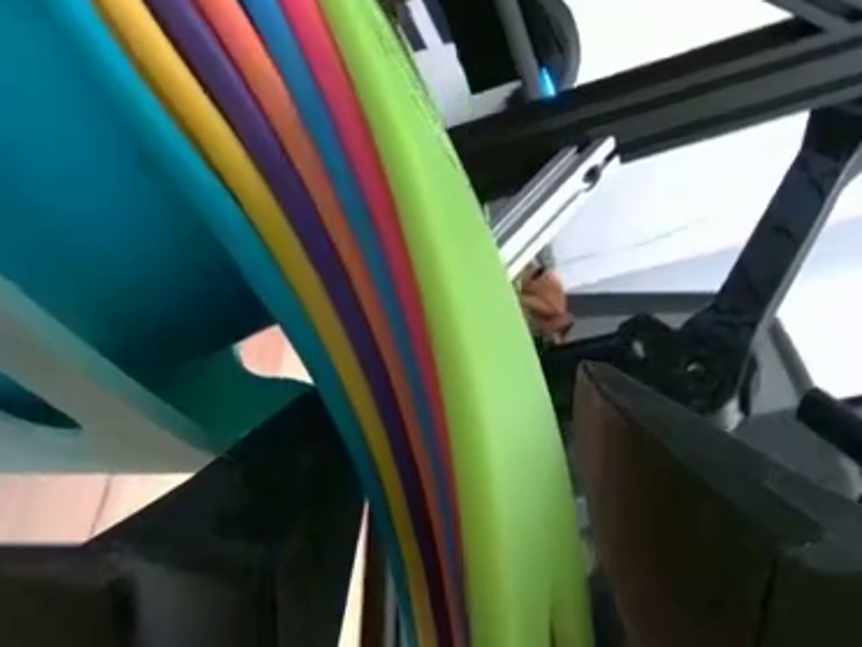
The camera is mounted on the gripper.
Is moving up or moving down in the wrist cam view what aims the gripper at the handles at x=344, y=253?
Answer: Up
How far sideways must you move the gripper to be aligned with the handles at x=344, y=253? Roughly is fine.
Answer: 16 mm to the left
